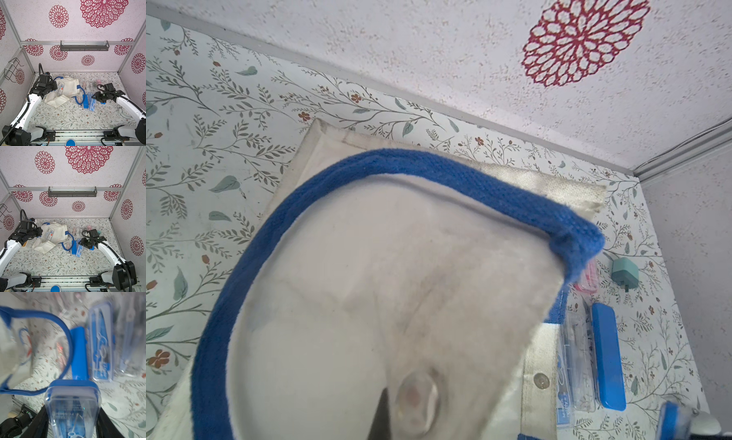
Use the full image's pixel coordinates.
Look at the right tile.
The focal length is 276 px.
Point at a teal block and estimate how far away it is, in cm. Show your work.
Position in the image: (625, 273)
Edge pixels: (624, 257), (624, 289)
Span in the image = 289 − 257 = 32 px
Real span ≈ 5.8 cm
Depth = focal length × real span ÷ span in the image = 276 × 5.8 ÷ 32 = 50.0 cm
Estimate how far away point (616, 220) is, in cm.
59.4
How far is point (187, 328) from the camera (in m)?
0.274
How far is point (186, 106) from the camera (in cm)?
33.4
